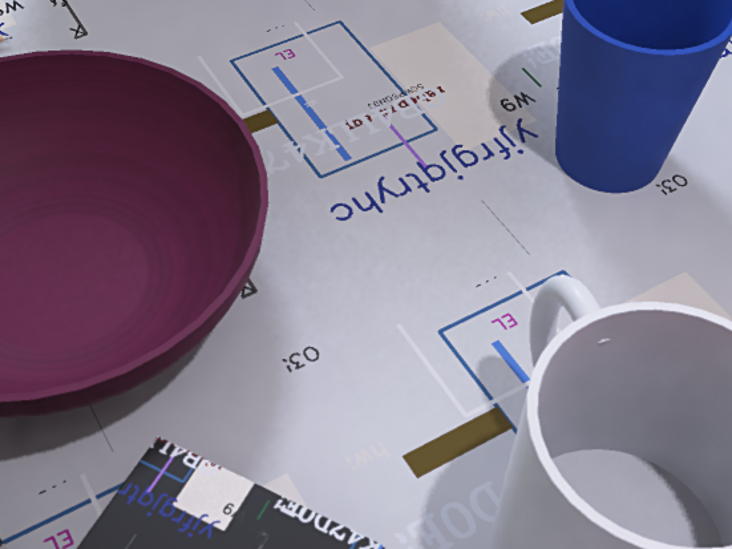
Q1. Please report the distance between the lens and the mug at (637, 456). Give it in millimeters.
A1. 399 mm

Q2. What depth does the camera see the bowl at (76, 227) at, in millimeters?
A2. 464 mm

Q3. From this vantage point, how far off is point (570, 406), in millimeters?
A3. 369 mm

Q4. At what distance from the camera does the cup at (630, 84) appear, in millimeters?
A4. 428 mm

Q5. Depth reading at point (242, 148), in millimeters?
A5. 439 mm

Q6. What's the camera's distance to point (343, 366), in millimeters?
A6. 427 mm

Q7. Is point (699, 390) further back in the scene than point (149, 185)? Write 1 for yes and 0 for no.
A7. 0

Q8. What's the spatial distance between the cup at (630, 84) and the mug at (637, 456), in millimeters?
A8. 148 mm

